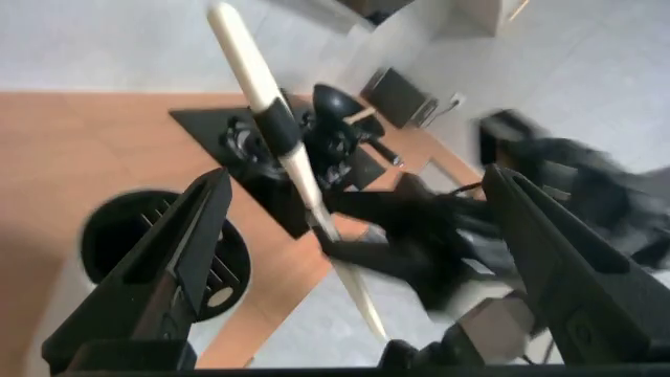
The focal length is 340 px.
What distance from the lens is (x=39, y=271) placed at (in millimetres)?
362

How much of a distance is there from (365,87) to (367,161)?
0.677m

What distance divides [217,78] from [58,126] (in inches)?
17.68

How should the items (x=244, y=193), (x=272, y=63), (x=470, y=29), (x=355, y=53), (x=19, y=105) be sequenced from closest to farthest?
(x=19, y=105), (x=244, y=193), (x=272, y=63), (x=355, y=53), (x=470, y=29)

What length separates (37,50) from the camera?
51.6 cm

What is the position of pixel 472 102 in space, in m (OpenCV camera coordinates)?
(0.759, -0.493, 1.868)

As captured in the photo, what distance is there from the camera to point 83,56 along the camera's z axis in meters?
0.577

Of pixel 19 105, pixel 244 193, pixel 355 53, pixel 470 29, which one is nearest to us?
pixel 19 105

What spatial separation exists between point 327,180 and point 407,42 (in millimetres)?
1101

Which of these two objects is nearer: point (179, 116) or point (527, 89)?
point (179, 116)

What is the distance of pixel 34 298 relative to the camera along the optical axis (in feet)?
1.121

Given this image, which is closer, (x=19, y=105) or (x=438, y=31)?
(x=19, y=105)

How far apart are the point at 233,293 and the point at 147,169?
402 millimetres

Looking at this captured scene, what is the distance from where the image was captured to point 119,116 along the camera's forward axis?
0.617 m

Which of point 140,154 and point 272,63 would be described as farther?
point 272,63

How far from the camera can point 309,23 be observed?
1.026 metres

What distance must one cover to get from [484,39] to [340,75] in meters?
0.861

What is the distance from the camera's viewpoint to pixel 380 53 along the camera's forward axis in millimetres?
1592

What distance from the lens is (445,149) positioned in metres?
1.859

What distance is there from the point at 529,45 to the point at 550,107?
13.10 inches

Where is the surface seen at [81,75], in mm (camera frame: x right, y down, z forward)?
(-461, -208, 602)

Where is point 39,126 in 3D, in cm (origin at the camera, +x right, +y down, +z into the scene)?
(-44.5, -9.7, 49.8)

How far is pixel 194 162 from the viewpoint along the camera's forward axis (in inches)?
25.87
